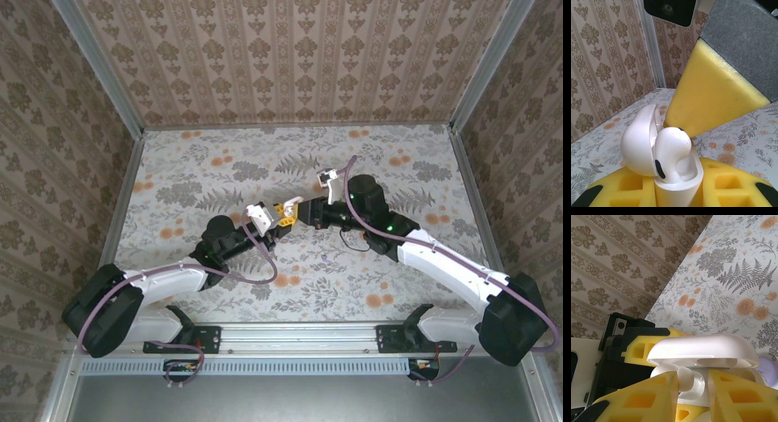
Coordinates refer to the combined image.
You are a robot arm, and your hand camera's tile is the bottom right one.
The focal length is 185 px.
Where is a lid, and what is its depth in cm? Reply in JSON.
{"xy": [703, 348], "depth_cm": 8.4}
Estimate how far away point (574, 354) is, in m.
0.12
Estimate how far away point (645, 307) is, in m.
0.74
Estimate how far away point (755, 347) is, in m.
0.33
